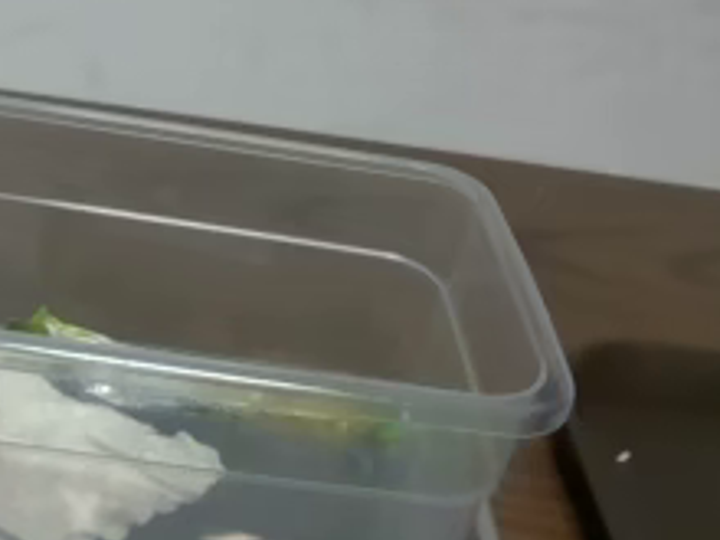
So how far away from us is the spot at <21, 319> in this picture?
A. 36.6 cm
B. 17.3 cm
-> A.
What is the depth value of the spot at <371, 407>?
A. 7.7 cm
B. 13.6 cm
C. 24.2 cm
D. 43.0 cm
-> C.
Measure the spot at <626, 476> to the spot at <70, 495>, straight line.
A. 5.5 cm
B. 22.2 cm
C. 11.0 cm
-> B.
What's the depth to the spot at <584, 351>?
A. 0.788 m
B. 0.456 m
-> B.
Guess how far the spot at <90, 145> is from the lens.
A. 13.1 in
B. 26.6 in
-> A.
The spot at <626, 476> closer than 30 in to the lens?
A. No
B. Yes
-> B.
